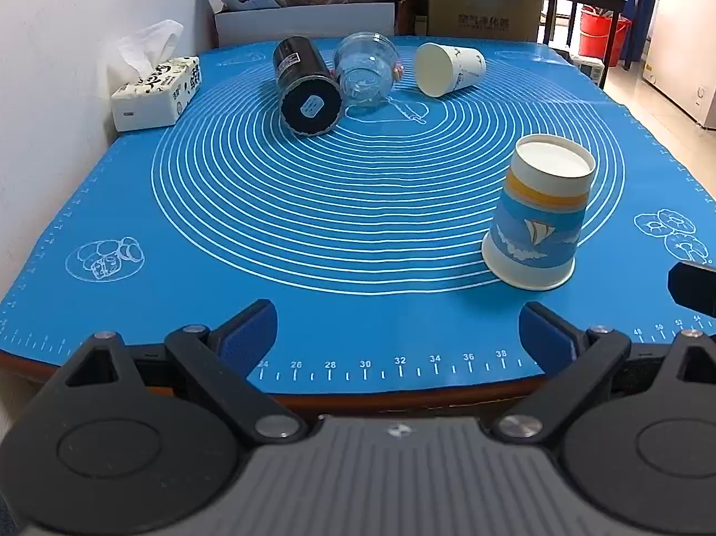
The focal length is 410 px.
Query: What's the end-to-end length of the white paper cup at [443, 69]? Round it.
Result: 0.09 meters
